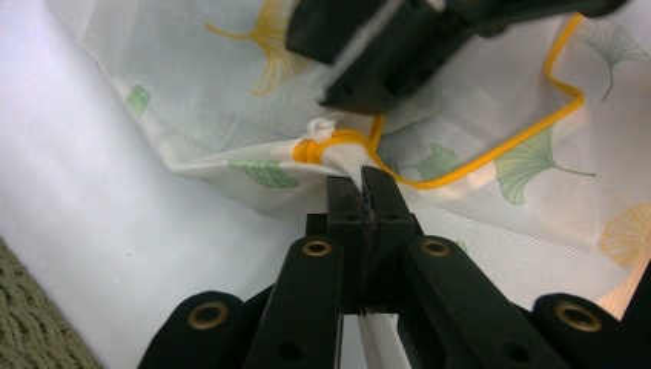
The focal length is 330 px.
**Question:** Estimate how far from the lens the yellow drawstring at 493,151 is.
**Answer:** 0.205 metres

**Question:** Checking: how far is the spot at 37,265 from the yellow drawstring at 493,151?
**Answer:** 0.290 metres

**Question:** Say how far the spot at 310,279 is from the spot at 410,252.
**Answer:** 0.022 metres

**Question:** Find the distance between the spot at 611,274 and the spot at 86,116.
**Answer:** 0.361 metres

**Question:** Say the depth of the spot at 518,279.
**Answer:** 0.177 metres

